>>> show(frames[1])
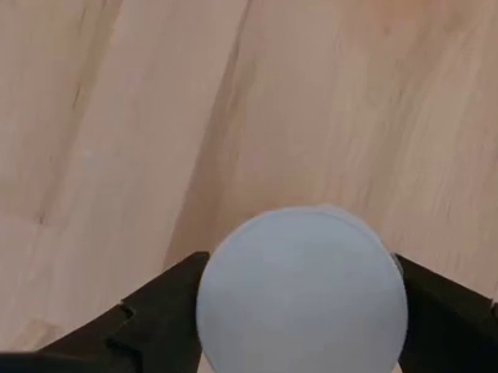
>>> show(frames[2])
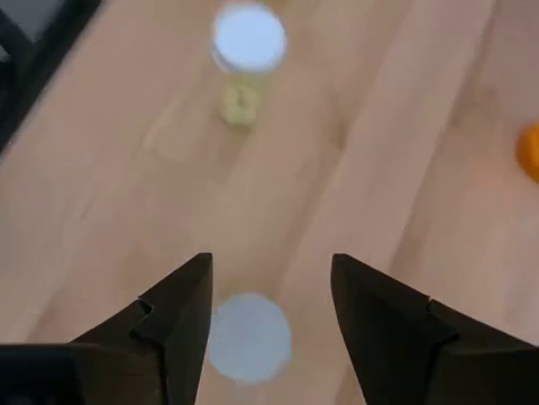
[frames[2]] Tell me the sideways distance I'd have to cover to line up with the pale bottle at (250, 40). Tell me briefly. Looks like 0.3 inches to the left.
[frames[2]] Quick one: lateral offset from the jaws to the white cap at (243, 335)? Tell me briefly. Maybe 0.4 inches to the left.
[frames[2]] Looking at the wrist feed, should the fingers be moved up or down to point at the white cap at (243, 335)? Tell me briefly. It's down.
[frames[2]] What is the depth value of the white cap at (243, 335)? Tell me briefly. I'd estimate 4.4 inches.
